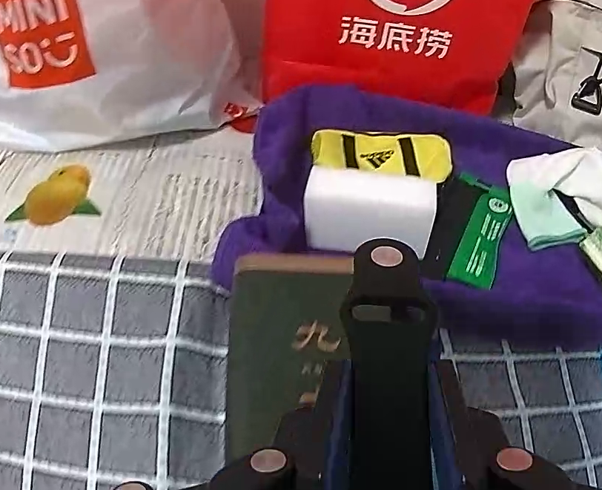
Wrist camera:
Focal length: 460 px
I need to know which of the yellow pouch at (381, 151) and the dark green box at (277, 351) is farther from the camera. the yellow pouch
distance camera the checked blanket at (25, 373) around 23.3 centimeters
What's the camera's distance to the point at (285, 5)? around 34.6 centimeters
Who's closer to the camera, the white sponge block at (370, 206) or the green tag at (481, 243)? the white sponge block
